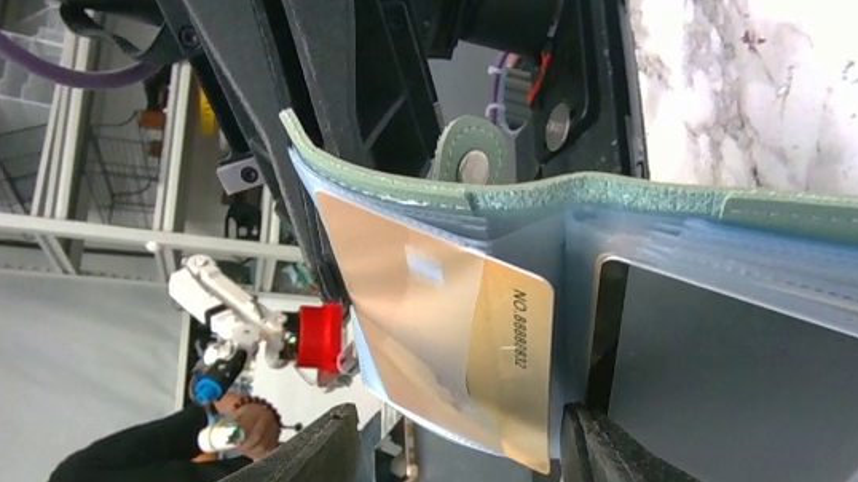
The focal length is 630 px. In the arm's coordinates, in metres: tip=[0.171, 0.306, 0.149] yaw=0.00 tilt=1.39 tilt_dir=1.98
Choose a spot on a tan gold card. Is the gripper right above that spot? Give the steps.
Tan gold card: at (456, 323)
Spot straight below the gripper: (490, 418)
Offset right in the image: about 0.020 m, after correcting for the viewing angle (in raw pixels, the point is left of the landing spot)
Offset up in the image: about 0.016 m
Image right, in the arm's axes = (cos(yaw), sin(yaw)) = (cos(0.00), sin(0.00)) = (1.000, 0.000)
Image up, in the arm's axes = (-sin(yaw), cos(yaw)) = (0.000, 1.000)
Move = offset right * image right + offset up * image up = 0.020 * (1.000, 0.000) + 0.016 * (0.000, 1.000) = (0.020, 0.016) m
Target = tip + move = (0.171, 0.306) + (0.020, 0.016) = (0.191, 0.322) m
Length of the move = sqrt(0.020^2 + 0.016^2) = 0.026 m
Lined up (within 0.02 m)? 0.026 >= 0.02, so no
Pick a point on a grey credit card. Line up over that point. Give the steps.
Grey credit card: at (767, 402)
Spot straight below the gripper: (490, 418)
Offset right in the image: about 0.049 m
Offset up in the image: about -0.002 m
Image right, in the arm's axes = (cos(yaw), sin(yaw)) = (cos(0.00), sin(0.00)) = (1.000, 0.000)
Image up, in the arm's axes = (-sin(yaw), cos(yaw)) = (0.000, 1.000)
Move = offset right * image right + offset up * image up = 0.049 * (1.000, 0.000) + (-0.002) * (0.000, 1.000) = (0.049, -0.002) m
Target = tip + move = (0.171, 0.306) + (0.049, -0.002) = (0.220, 0.304) m
Length of the move = sqrt(0.049^2 + (-0.002)^2) = 0.049 m
Already lined up (within 0.02 m)? 0.049 >= 0.02, so no
